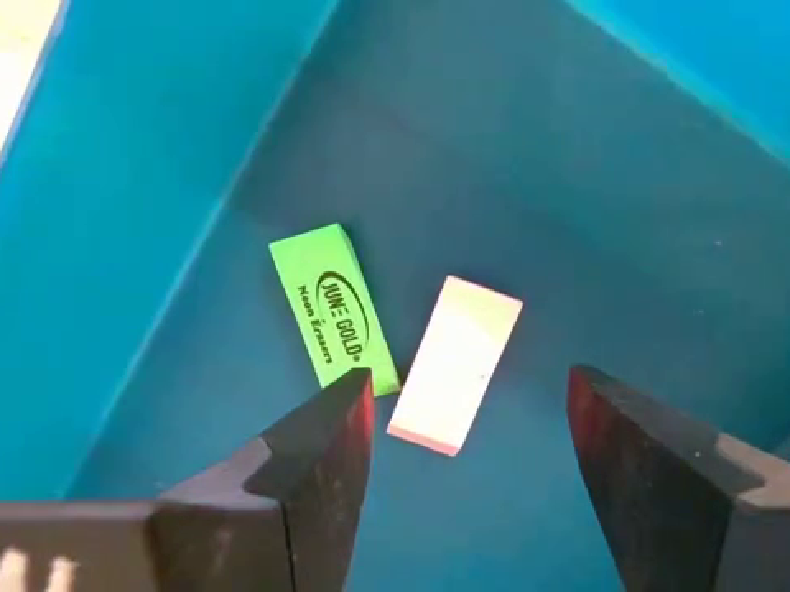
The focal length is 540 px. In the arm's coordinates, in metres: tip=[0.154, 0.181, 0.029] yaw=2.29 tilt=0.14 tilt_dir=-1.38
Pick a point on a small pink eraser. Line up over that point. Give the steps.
Small pink eraser: pixel (476, 313)
Where the gripper would land: (481, 332)
Offset right in the picture ~ -0.002 m
Offset up in the picture ~ 0.006 m
Picture right, in the arm's axes = (cos(yaw), sin(yaw)) = (cos(2.29), sin(2.29)) = (-0.659, 0.752)
Picture up, in the arm's axes = (-sin(yaw), cos(yaw)) = (-0.752, -0.659)
Move = offset right * picture right + offset up * picture up = -0.002 * (-0.659, 0.752) + 0.006 * (-0.752, -0.659) = (-0.003, -0.005) m
Goal = tip + move = (0.154, 0.181) + (-0.003, -0.005) = (0.151, 0.176) m
Distance to move = sqrt((-0.003)**2 + (-0.005)**2) = 0.006 m
Lined up before moving (within 0.02 m)? 0.006 < 0.02, so yes
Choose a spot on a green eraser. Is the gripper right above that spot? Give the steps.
Green eraser: pixel (315, 262)
Where the gripper would land: (481, 332)
Offset right in the picture ~ -0.044 m
Offset up in the picture ~ 0.018 m
Picture right, in the arm's axes = (cos(yaw), sin(yaw)) = (cos(2.29), sin(2.29)) = (-0.659, 0.752)
Picture up, in the arm's axes = (-sin(yaw), cos(yaw)) = (-0.752, -0.659)
Move = offset right * picture right + offset up * picture up = -0.044 * (-0.659, 0.752) + 0.018 * (-0.752, -0.659) = (0.015, -0.045) m
Goal = tip + move = (0.154, 0.181) + (0.015, -0.045) = (0.169, 0.136) m
Distance to move = sqrt(0.015**2 + (-0.045)**2) = 0.047 m
Lined up (within 0.02 m)? 0.047 >= 0.02, so no
